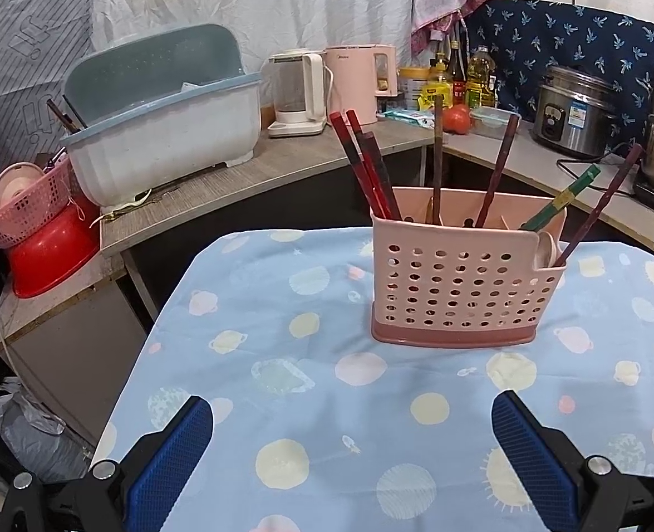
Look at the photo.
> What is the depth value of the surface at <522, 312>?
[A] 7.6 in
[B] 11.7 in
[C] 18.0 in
[B] 11.7 in
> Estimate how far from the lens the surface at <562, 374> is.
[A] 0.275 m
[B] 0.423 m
[A] 0.275 m
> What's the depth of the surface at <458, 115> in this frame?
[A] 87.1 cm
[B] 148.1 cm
[A] 87.1 cm
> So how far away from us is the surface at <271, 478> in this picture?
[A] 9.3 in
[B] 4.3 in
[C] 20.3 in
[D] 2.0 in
[A] 9.3 in
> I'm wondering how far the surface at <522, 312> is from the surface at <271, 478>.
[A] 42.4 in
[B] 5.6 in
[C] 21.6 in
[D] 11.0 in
[D] 11.0 in
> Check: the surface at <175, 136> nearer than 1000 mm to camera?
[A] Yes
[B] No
[A] Yes
